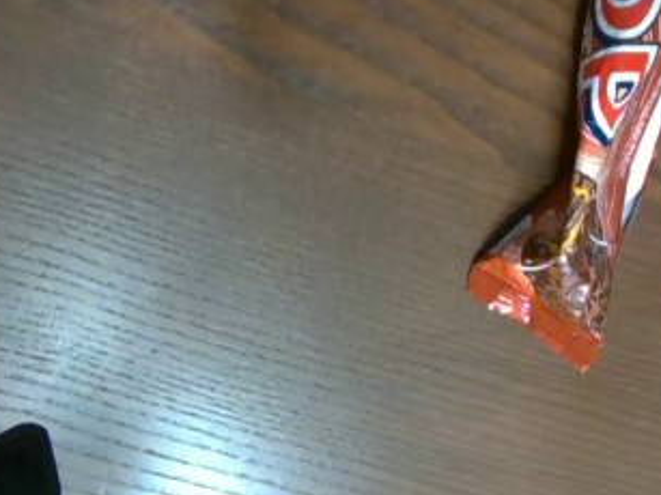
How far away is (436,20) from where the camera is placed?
0.764 feet

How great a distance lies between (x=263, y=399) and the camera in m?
0.26

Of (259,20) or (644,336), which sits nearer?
(259,20)

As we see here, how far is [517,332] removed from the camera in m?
0.26

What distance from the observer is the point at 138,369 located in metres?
0.25

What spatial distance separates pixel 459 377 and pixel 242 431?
3.28 inches

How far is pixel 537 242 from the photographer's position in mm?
234

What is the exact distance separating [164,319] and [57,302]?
0.117 ft

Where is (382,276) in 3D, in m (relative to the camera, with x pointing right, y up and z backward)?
(0.019, -0.010, -0.253)

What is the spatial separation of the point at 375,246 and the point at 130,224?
0.08 meters

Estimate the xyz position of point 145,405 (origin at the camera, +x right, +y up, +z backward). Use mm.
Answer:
(-65, -56, -257)

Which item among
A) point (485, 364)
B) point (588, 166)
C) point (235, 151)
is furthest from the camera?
point (485, 364)

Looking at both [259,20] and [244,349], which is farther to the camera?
[244,349]

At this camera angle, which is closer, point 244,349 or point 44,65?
point 44,65

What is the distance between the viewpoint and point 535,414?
27.3 centimetres

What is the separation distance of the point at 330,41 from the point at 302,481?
0.531ft

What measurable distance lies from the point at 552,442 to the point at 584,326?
0.227 ft

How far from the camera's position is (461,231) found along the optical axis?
252mm

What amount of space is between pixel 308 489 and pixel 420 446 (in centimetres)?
4.6

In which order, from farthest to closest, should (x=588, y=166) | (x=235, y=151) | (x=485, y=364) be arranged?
(x=485, y=364) → (x=235, y=151) → (x=588, y=166)

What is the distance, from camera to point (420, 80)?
0.24 metres

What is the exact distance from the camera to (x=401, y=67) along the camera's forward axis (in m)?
0.24

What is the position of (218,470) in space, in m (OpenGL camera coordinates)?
(-0.041, -0.082, -0.265)
